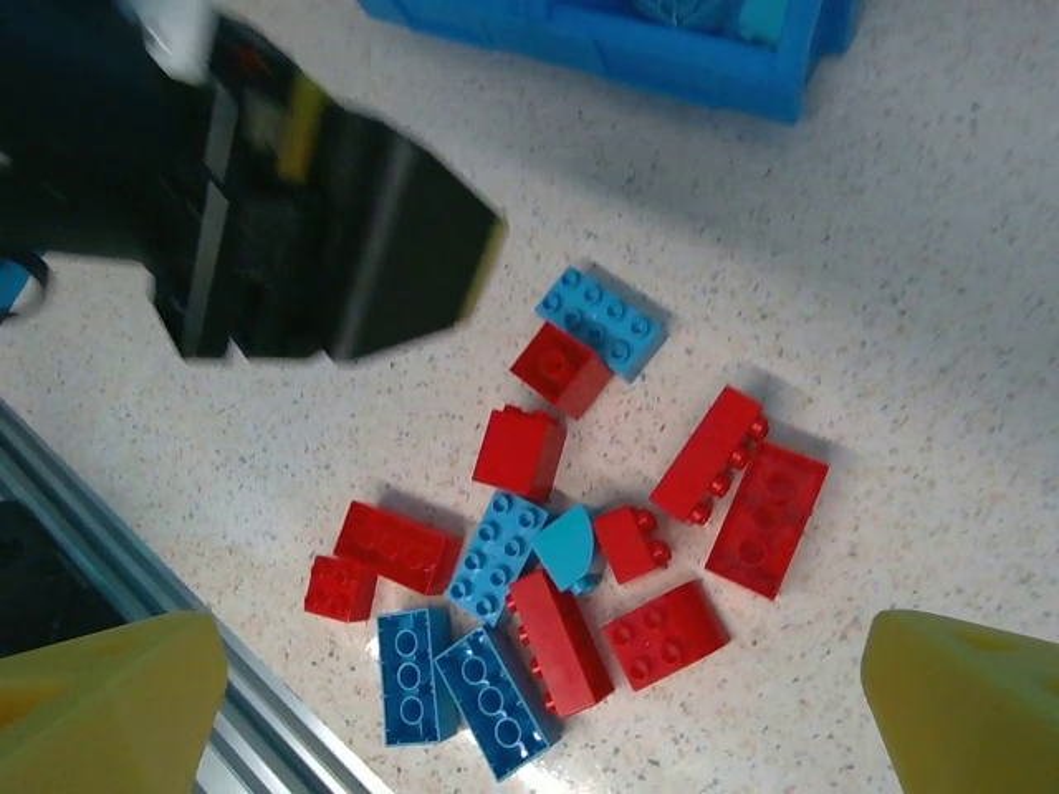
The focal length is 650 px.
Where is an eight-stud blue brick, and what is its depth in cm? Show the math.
Pixel: (421, 715)
Edge pixels: (413, 610), (422, 744)
Span in pixels = sqrt((422 - 413)^2 + (744 - 610)^2) = 134 px
True span: about 6.4 cm
Depth = focal length * true span / span in pixels = 650 * 6.4 / 134 = 31.0 cm
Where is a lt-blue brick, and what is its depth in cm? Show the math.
Pixel: (487, 679)
Edge pixels: (461, 641), (532, 758)
Span in pixels = sqrt((532 - 461)^2 + (758 - 641)^2) = 137 px
True span: about 6.3 cm
Depth = focal length * true span / span in pixels = 650 * 6.3 / 137 = 29.9 cm
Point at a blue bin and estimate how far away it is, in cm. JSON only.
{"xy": [598, 37], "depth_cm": 33.6}
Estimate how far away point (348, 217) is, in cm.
15.2
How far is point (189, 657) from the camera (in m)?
0.085
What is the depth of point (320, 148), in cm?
15.0
